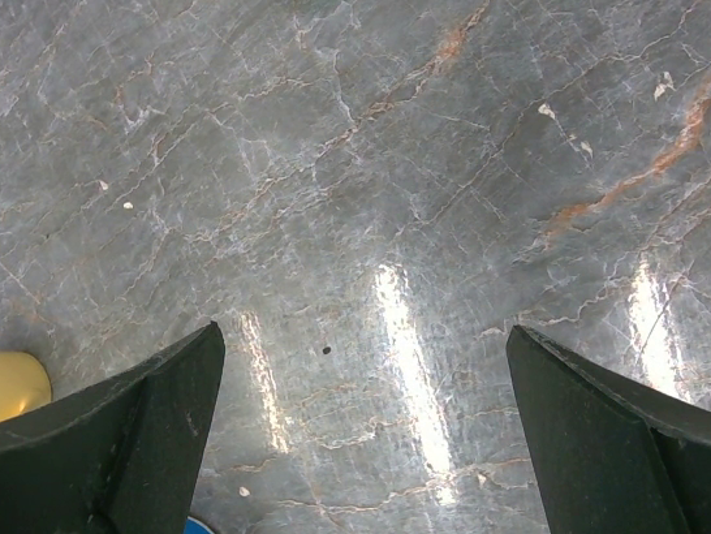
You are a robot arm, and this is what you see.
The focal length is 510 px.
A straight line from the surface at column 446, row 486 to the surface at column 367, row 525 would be 2.3in long.
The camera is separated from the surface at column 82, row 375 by 15.1in.
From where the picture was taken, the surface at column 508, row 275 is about 9.7in away.
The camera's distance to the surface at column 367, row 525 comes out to 11.7in.
